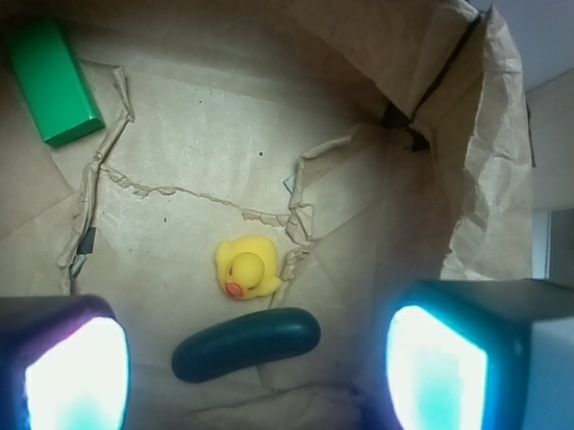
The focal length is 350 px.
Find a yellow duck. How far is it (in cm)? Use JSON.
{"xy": [247, 269], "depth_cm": 16.1}
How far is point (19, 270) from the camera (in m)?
0.169
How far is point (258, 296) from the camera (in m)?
0.174
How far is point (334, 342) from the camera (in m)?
0.180
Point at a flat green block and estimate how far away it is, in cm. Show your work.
Location: (53, 82)
Endpoints: (23, 94), (80, 69)
Span in the image = √((80 − 23)² + (94 − 69)²) = 62 px
True span ≈ 3.1 cm
Distance = focal length × true span / span in the image = 350 × 3.1 / 62 = 17.5 cm
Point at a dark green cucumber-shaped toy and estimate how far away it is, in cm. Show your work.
Location: (247, 345)
Endpoints: (172, 362), (318, 323)
Span in the image = √((318 − 172)² + (362 − 323)²) = 151 px
True span ≈ 7.2 cm
Distance = focal length × true span / span in the image = 350 × 7.2 / 151 = 16.7 cm
